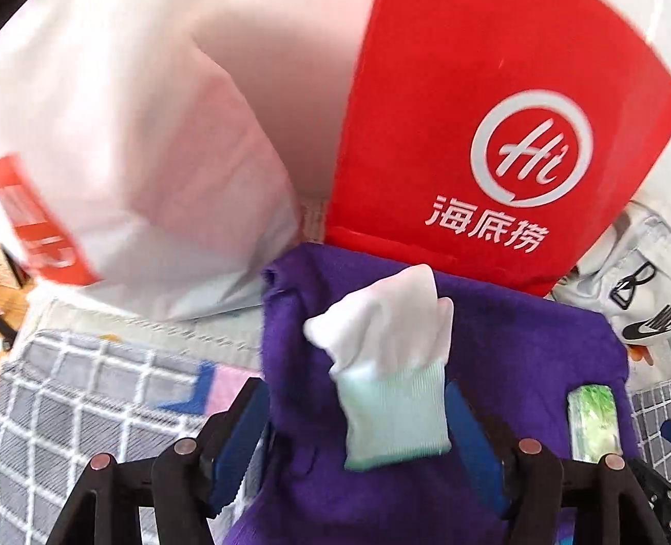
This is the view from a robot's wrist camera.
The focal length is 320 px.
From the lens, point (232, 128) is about 14.0 centimetres away.
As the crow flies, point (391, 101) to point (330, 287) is 13.6 centimetres.
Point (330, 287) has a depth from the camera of 23.4 centimetres.
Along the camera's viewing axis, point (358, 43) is 20.3 centimetres out.
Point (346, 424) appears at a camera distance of 18.1 centimetres.
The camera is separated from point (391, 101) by 15.0 centimetres.
